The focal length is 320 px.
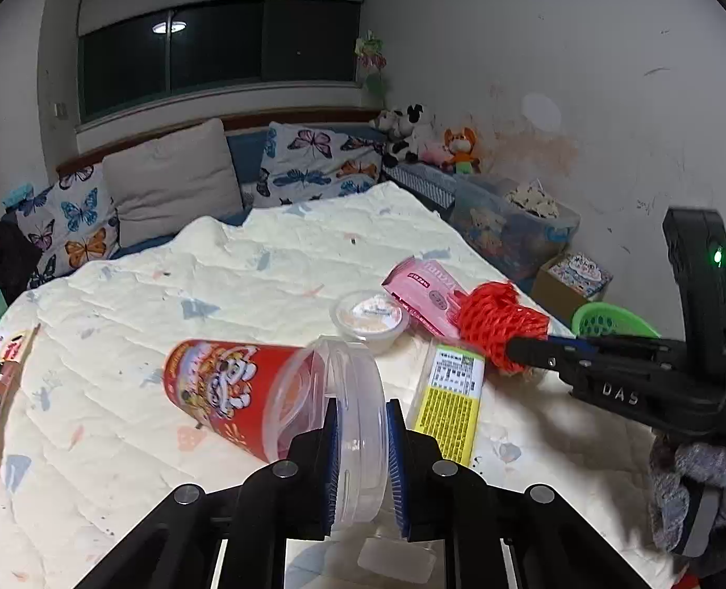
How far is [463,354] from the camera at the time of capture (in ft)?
0.694

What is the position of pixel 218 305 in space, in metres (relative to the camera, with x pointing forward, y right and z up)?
(0.325, -0.157, -0.009)

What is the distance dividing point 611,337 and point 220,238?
47.7cm

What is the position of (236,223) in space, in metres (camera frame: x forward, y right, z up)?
(1.314, -0.550, 0.323)

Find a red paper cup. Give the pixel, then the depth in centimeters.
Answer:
[225,385], 16.5 centimeters

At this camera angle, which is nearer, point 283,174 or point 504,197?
point 504,197

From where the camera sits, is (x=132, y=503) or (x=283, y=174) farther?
(x=283, y=174)

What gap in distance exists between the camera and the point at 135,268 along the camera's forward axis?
382mm

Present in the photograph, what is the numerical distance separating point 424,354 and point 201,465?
8.24 inches

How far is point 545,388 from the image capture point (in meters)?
0.256

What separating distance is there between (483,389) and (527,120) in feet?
4.115

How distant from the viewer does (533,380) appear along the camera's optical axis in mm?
264

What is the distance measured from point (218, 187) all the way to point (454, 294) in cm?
130.4

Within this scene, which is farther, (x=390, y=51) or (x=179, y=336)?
(x=390, y=51)

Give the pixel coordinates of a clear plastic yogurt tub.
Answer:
(359, 427)

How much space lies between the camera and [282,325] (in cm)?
30.6

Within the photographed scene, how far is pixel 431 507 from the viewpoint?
0.068m

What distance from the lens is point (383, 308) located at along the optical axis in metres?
0.283

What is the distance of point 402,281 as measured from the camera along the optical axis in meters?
0.283
